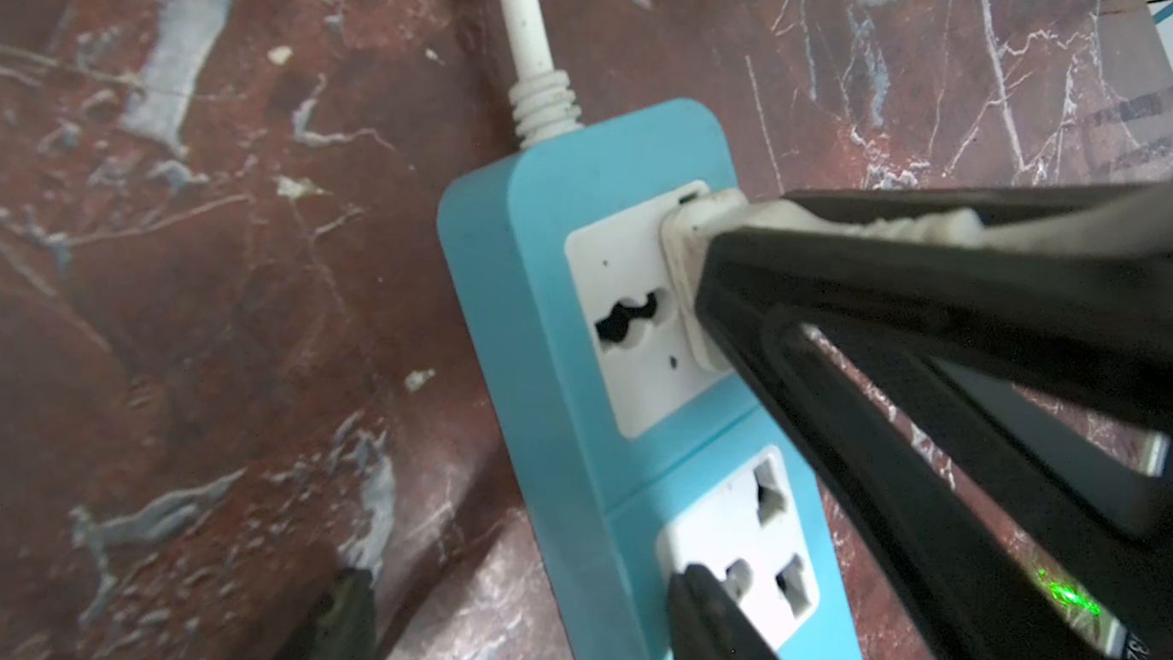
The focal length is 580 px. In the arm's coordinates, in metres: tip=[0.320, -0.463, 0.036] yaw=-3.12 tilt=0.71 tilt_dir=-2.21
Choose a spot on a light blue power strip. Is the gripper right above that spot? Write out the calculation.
Light blue power strip: pixel (607, 488)
Going straight down, the gripper lands at: (469, 545)
Error right in the image ≈ 0.011 m
Error up in the image ≈ 0.017 m
Image right, in the arm's axes = (cos(yaw), sin(yaw)) = (cos(-3.12), sin(-3.12)) = (-1.000, -0.022)
Image up, in the arm's axes = (-sin(yaw), cos(yaw)) = (0.022, -1.000)
Move = error right · image right + error up · image up = 0.011 · (-1.000, -0.022) + 0.017 · (0.022, -1.000) = (-0.011, -0.017) m
Target = tip + move = (0.320, -0.463) + (-0.011, -0.017) = (0.309, -0.480) m
Distance to move = √((-0.011)² + (-0.017)²) = 0.02025 m
Lined up (within 0.02 m)? 0.02025 ≥ 0.02, so no
